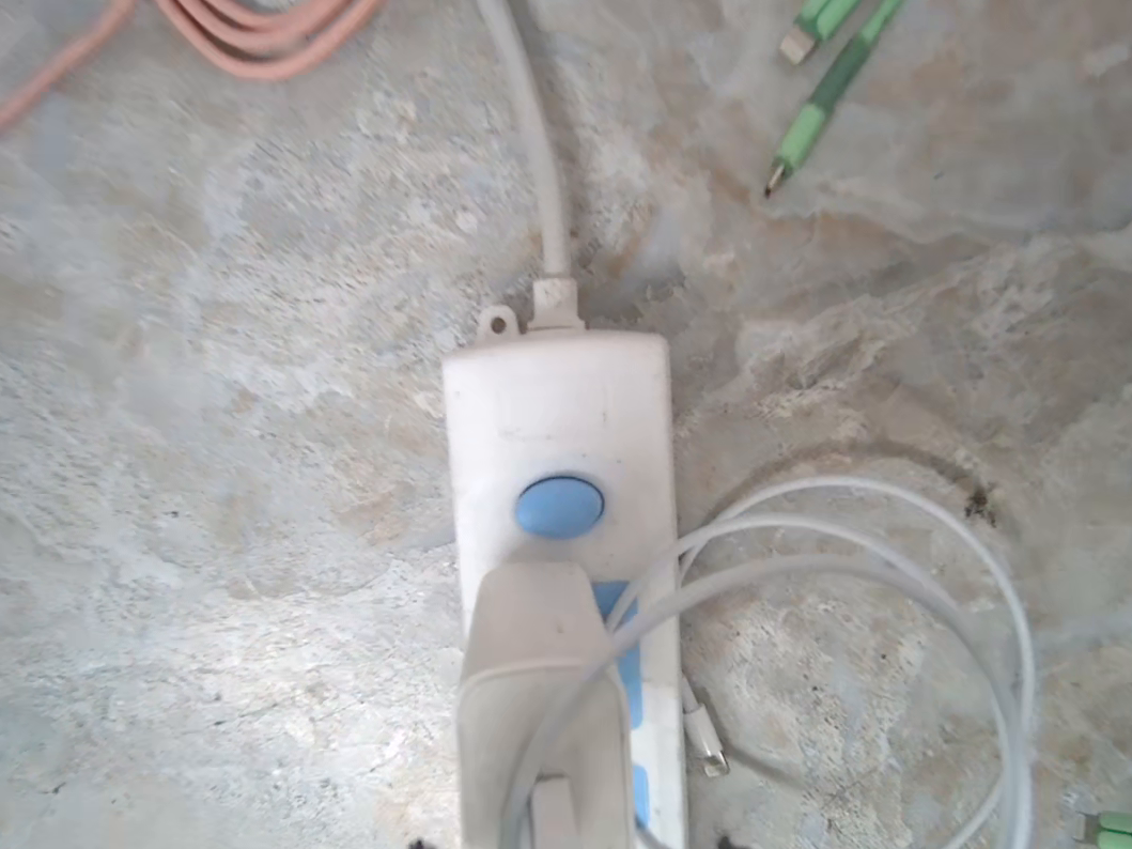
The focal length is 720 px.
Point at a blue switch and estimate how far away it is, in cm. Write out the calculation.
Position in the image: (560, 507)
Edges: (515, 507), (603, 507)
Apparent size = 603 - 515 = 88 px
True size ≈ 2.0 cm
Distance from the camera = focal length * true size / apparent size = 720 * 2.0 / 88 = 16.4 cm
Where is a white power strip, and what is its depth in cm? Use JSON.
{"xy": [553, 400], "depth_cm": 16.1}
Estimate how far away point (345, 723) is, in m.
0.208
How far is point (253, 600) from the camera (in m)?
0.205
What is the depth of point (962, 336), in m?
0.180
